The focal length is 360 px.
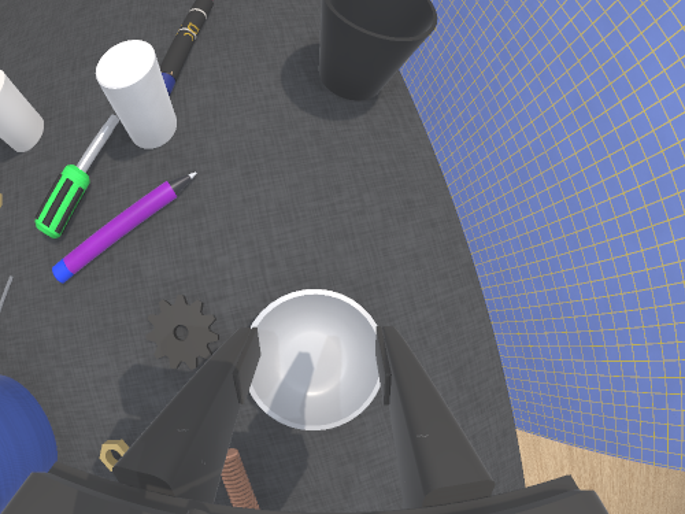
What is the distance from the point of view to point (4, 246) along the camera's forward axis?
0.586 ft

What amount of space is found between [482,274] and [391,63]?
0.56 meters

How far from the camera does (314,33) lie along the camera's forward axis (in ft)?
0.87

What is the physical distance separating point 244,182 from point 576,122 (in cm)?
42.7

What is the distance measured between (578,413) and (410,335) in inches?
19.11

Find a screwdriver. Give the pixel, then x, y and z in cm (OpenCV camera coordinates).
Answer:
(70, 187), at (-17.7, -4.2, 18.1)

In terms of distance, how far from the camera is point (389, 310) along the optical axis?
9.30 inches

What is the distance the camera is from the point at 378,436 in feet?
0.72

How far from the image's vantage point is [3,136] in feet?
0.54

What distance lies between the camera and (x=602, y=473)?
0.94 meters

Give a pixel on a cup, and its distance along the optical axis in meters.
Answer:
(376, 10), 0.226 meters

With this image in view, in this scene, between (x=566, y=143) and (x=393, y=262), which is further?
(x=566, y=143)

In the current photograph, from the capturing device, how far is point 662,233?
0.985 ft

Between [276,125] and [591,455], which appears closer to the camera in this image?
[276,125]

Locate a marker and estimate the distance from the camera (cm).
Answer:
(119,228), 19.4 cm

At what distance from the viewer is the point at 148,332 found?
0.651 feet

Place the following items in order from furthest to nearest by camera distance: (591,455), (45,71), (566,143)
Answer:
1. (591,455)
2. (566,143)
3. (45,71)

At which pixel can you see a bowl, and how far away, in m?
[315,359], 0.216 m

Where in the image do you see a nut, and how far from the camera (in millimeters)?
[107,451], 170 millimeters

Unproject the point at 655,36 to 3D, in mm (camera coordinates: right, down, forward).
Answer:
(343, -227, 224)

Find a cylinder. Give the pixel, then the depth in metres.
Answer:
[137, 92], 0.158 metres

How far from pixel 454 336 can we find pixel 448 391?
0.131 feet

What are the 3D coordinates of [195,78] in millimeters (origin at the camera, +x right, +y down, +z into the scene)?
(-114, -136, 234)
